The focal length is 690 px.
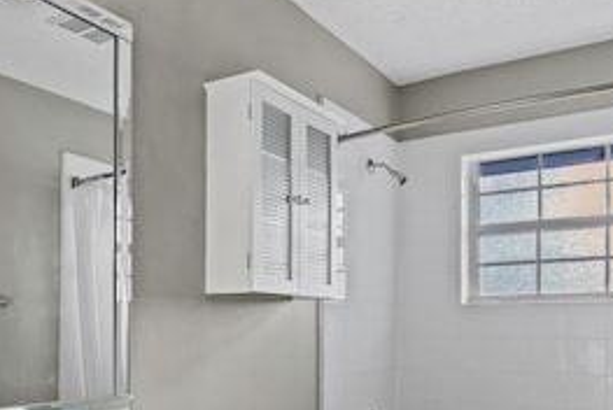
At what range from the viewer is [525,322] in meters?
3.21

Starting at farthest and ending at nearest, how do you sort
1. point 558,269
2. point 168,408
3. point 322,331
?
point 558,269, point 322,331, point 168,408

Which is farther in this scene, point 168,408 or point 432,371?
point 432,371

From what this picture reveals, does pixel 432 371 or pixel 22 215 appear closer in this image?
pixel 22 215

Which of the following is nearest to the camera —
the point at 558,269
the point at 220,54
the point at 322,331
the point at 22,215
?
the point at 22,215

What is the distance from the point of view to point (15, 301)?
148 centimetres

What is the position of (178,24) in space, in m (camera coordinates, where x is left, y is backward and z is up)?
(0.39, -2.12, 0.52)

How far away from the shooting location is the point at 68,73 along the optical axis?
5.59 feet

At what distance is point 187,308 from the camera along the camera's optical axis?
2009mm

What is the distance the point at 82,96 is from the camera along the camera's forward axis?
173cm

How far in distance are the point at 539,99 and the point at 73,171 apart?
1.69 metres

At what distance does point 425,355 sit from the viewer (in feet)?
11.1

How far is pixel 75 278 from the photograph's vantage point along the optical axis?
1.63 m

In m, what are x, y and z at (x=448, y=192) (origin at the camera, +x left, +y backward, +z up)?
(-0.67, -3.51, 0.04)

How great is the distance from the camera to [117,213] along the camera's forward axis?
5.84 ft

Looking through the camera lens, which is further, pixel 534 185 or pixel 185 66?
pixel 534 185

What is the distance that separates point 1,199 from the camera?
4.85 feet

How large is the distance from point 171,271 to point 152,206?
194 millimetres

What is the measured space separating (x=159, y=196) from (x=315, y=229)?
1.90 feet

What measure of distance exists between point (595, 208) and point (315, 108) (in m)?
1.60

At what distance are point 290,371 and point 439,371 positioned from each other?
110 cm

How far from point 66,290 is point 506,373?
88.8 inches

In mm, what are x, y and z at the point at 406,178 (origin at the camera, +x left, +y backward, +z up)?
(-484, -3602, 112)
